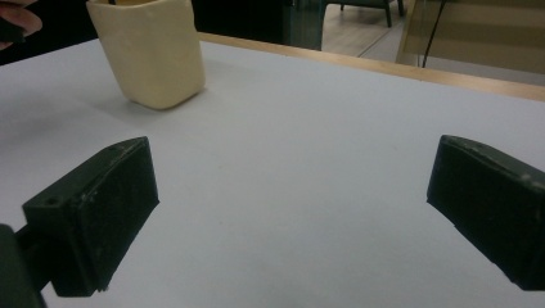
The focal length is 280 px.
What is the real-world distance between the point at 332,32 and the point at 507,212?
127.61 inches

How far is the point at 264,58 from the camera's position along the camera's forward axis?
44.7cm

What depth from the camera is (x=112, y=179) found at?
2.74 inches

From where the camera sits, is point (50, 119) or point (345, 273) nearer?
point (345, 273)

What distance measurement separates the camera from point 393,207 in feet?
0.655

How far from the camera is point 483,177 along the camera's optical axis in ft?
0.224

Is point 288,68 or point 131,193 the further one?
point 288,68

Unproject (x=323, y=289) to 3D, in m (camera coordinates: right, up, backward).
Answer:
(0.029, -0.076, -0.156)

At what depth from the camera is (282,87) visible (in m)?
0.361

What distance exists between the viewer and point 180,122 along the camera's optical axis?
0.305m

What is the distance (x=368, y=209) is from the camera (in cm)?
19.9

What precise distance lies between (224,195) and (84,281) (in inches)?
6.14

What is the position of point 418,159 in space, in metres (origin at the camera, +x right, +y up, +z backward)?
(0.125, -0.005, -0.238)

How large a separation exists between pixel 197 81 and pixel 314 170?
7.51 inches

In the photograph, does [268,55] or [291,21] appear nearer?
[268,55]

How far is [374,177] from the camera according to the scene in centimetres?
22.4

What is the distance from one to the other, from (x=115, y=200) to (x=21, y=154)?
0.286 meters

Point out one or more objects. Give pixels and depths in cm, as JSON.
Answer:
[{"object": "cup", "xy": [151, 50], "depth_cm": 27.5}]
